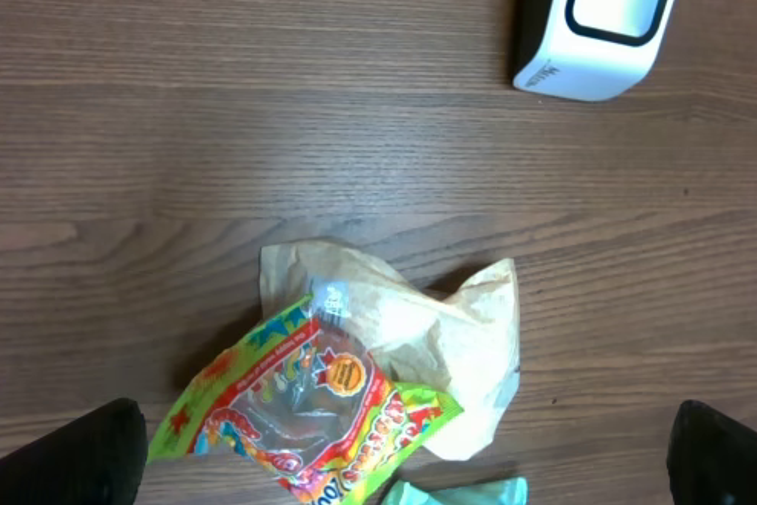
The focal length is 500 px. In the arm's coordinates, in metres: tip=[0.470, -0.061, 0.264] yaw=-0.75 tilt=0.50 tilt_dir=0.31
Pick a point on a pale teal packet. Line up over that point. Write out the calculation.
Pale teal packet: pixel (487, 504)
Going straight down, the gripper lands at: (306, 297)
Offset right in the picture ≈ 0.139 m
Offset up in the picture ≈ -0.166 m
Picture right, in the arm's axes = (cos(yaw), sin(yaw)) = (cos(-0.75), sin(-0.75)) = (0.732, -0.682)
Picture up, in the arm's axes = (-sin(yaw), cos(yaw)) = (0.682, 0.732)
Move = offset right × picture right + offset up × picture up = 0.139 × (0.732, -0.682) + (-0.166) × (0.682, 0.732) = (-0.011, -0.216) m
Goal = tip + move = (0.470, -0.061) + (-0.011, -0.216) = (0.459, -0.277) m
Length of the move = √((-0.011)² + (-0.216)²) = 0.216 m
Lined up to begin with (within 0.02 m)? 0.216 ≥ 0.02, so no
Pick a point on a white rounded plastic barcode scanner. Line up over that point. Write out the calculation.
White rounded plastic barcode scanner: pixel (592, 16)
Going straight down, the gripper lands at: (306, 297)
Offset right in the picture ≈ 0.184 m
Offset up in the picture ≈ 0.187 m
Picture right, in the arm's axes = (cos(yaw), sin(yaw)) = (cos(-0.75), sin(-0.75)) = (0.732, -0.682)
Picture up, in the arm's axes = (-sin(yaw), cos(yaw)) = (0.682, 0.732)
Move = offset right × picture right + offset up × picture up = 0.184 × (0.732, -0.682) + 0.187 × (0.682, 0.732) = (0.262, 0.011) m
Goal = tip + move = (0.470, -0.061) + (0.262, 0.011) = (0.732, -0.050) m
Length of the move = √(0.262² + 0.011²) = 0.262 m
Lined up to begin with (within 0.02 m)? 0.262 ≥ 0.02, so no
